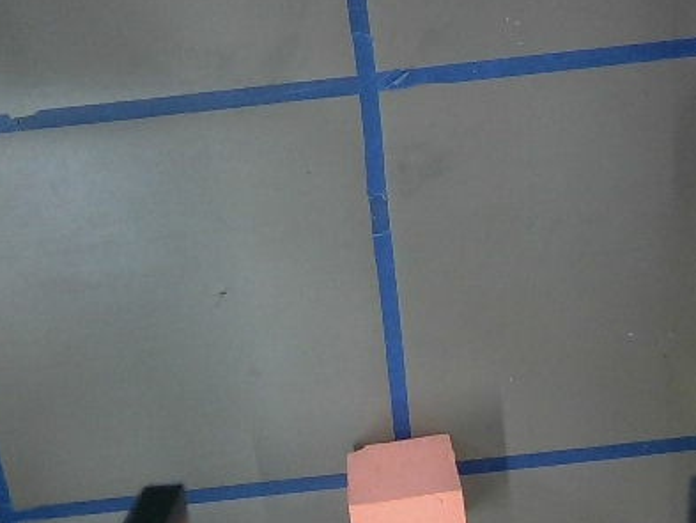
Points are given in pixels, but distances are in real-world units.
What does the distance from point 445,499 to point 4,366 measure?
26.0 cm

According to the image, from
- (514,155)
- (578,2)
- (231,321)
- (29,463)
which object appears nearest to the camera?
(578,2)

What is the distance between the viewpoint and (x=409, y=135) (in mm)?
437

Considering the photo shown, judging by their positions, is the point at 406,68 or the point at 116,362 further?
the point at 116,362

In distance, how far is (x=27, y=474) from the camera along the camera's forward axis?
50.8cm

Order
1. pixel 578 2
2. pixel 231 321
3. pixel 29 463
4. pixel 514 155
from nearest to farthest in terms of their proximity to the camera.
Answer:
pixel 578 2 → pixel 514 155 → pixel 231 321 → pixel 29 463

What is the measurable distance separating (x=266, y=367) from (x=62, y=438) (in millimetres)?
129

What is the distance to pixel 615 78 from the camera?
0.426m

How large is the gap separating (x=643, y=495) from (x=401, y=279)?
20.7cm

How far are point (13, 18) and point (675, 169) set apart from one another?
1.177 ft

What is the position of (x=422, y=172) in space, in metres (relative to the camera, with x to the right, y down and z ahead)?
(0.040, -0.048, 0.444)

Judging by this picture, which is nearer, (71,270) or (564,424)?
(71,270)

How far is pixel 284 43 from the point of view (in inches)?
16.59

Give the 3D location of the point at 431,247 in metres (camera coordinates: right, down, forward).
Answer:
(0.046, -0.008, 0.459)

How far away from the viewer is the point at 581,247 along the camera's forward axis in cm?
45.8

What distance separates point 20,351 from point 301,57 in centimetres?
23.3

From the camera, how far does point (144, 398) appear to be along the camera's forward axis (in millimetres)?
490

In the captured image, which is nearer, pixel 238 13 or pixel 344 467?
pixel 238 13

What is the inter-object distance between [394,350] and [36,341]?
204mm

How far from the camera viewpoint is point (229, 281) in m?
0.466

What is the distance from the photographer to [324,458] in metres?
0.504

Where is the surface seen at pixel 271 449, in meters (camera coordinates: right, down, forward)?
(-0.045, 0.111, 0.501)

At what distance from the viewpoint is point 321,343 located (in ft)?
1.569
